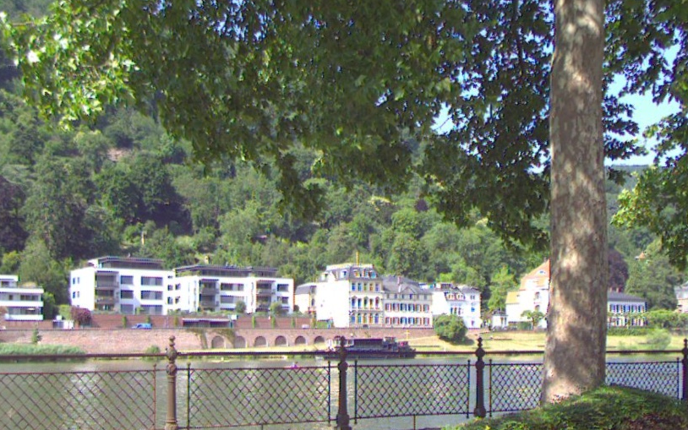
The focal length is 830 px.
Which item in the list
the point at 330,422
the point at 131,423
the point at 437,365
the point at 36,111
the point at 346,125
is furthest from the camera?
the point at 437,365

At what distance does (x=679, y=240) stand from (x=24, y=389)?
19.7m

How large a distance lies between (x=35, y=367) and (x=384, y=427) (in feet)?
15.6

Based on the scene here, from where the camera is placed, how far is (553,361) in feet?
29.5

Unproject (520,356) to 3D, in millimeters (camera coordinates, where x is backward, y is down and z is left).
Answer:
(-13249, 2176, -2779)

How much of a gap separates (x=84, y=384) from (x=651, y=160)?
18.6 m

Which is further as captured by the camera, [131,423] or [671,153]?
[671,153]

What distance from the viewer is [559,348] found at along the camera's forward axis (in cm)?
899

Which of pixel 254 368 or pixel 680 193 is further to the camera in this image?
pixel 680 193

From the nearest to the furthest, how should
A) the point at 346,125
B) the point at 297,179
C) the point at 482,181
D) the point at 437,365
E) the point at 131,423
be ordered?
1. the point at 346,125
2. the point at 131,423
3. the point at 297,179
4. the point at 437,365
5. the point at 482,181

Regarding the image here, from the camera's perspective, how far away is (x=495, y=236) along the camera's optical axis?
17.4 meters

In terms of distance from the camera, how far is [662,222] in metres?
23.4

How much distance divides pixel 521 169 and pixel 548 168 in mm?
6771

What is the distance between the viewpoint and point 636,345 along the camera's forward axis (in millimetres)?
14759

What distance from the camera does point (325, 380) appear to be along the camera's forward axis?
11.2 metres

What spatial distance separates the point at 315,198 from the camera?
32.4 ft

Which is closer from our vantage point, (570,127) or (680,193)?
(570,127)

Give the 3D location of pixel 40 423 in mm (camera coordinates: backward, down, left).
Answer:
(-8920, 2223, 3403)

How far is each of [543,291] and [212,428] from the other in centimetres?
448

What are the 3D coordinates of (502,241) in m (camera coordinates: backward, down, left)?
(-17.27, 0.54, -3.20)

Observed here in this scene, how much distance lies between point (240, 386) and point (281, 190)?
2456 mm

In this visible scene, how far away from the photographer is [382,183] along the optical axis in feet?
59.4

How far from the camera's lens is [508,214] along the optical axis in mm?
16959
